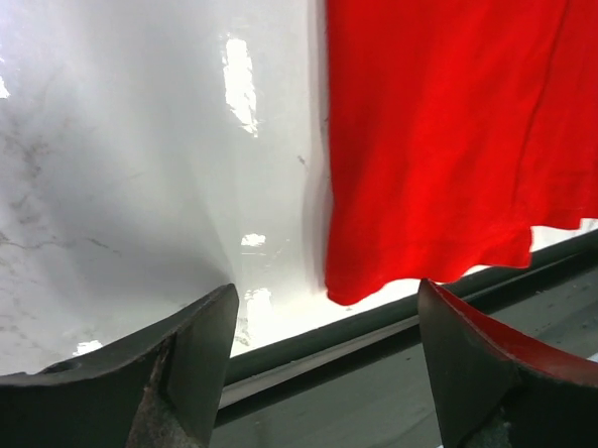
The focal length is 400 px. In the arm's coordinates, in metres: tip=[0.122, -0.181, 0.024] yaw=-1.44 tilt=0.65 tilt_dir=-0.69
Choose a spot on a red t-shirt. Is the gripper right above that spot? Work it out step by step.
Red t-shirt: pixel (487, 120)
Spot straight below the gripper: (301, 270)
Offset right in the picture ≈ 0.085 m
Offset up in the picture ≈ 0.055 m
Picture right, in the arm's axes = (cos(yaw), sin(yaw)) = (cos(-1.44), sin(-1.44)) = (0.130, -0.991)
Picture up, in the arm's axes = (-sin(yaw), cos(yaw)) = (0.991, 0.130)
Move = offset right · picture right + offset up · picture up = 0.085 · (0.130, -0.991) + 0.055 · (0.991, 0.130) = (0.066, -0.077) m
Target = tip + move = (0.122, -0.181) + (0.066, -0.077) = (0.188, -0.258) m
Distance to move = √(0.066² + (-0.077)²) = 0.101 m
Lined up (within 0.02 m)? 0.101 ≥ 0.02, so no
